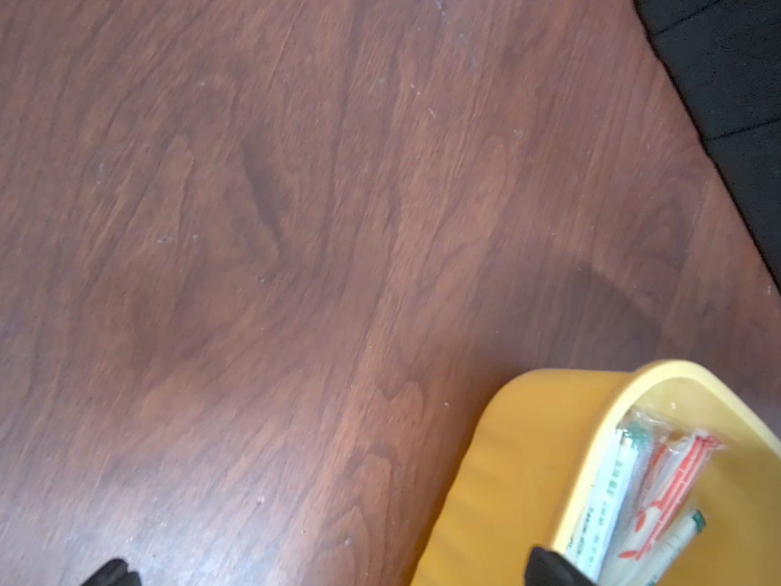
Checking alignment with the yellow tray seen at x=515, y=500: does the arm go left or right? Format: JSON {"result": "right"}
Tell me the along-axis distance from the gripper's tips to the yellow tray. Use m. Format: JSON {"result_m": 0.047}
